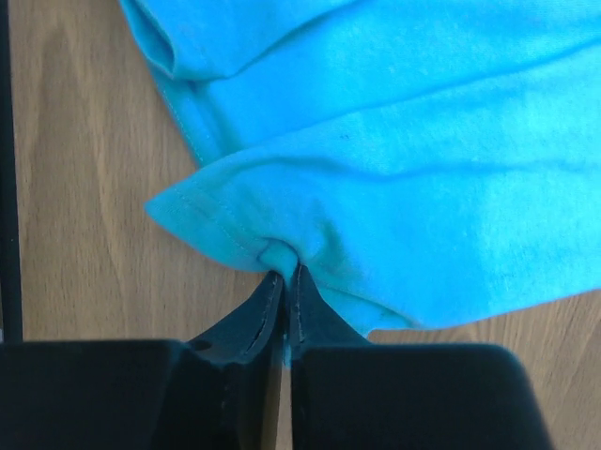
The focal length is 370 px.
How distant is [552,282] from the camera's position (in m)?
0.15

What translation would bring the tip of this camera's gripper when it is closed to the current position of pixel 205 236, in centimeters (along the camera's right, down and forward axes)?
(-3.1, -1.6, -1.0)

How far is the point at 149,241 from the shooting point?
145 millimetres

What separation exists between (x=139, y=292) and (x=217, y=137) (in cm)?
7.1

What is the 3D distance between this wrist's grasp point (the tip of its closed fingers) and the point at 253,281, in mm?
15

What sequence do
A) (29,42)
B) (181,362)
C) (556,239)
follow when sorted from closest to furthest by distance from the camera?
1. (181,362)
2. (29,42)
3. (556,239)

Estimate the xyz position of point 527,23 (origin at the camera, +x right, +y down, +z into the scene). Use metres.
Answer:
(0.077, -0.070, 0.125)

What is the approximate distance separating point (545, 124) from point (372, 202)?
0.07m

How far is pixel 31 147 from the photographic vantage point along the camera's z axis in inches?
5.27

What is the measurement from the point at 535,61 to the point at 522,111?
17 mm

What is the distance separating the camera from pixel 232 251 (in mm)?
141

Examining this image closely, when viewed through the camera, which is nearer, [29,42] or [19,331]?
[29,42]

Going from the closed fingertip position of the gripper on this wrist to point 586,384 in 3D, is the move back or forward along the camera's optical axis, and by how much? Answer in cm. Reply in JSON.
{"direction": "forward", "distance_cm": 2.2}

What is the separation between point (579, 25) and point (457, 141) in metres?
0.06

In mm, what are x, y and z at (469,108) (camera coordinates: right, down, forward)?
(59, -42, 130)

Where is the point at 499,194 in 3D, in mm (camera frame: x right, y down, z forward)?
(74, -13, 139)

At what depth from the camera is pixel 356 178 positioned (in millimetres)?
134

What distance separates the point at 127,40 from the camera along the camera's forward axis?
0.409 feet

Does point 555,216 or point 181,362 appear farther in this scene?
point 555,216

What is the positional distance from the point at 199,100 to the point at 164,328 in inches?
3.70

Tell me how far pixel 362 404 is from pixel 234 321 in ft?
0.21

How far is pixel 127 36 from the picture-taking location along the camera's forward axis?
4.89 inches

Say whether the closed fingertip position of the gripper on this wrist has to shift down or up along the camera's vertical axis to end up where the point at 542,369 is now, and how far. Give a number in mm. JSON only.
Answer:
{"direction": "down", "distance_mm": 46}

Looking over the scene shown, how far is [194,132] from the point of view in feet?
0.43

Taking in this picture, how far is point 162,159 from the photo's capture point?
0.14 m

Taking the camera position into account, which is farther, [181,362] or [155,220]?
[155,220]

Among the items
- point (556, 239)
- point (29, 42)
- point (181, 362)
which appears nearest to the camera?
point (181, 362)
